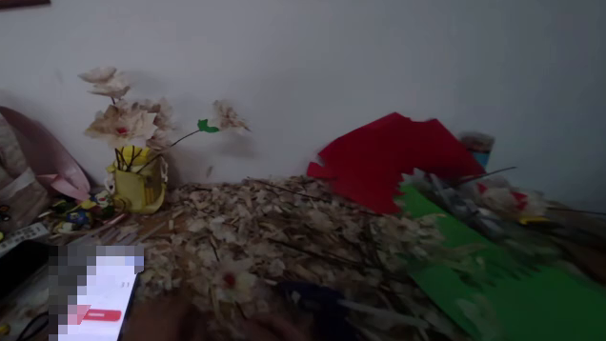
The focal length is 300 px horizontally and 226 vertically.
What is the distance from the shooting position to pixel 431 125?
671 millimetres

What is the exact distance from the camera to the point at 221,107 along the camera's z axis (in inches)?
17.60

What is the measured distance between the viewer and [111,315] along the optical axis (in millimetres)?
373

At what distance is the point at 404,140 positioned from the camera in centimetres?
67.7

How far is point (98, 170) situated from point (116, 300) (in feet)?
1.127

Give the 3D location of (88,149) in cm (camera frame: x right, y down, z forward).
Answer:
(-44.3, -4.1, 54.4)

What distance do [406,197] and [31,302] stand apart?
0.637 m

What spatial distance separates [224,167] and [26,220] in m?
0.398

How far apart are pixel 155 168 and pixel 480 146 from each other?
0.604 metres

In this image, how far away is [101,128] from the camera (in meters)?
0.284

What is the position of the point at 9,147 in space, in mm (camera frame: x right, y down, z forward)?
(-491, -30, 389)

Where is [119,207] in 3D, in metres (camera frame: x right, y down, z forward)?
(-0.326, 0.103, 0.512)

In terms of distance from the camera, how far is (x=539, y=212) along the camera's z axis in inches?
22.20

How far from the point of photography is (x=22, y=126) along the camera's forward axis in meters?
0.467

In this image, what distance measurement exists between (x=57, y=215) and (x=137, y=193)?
0.157m

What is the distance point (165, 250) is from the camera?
1.598 ft

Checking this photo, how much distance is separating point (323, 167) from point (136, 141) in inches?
16.55

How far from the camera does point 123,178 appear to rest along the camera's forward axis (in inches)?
19.87
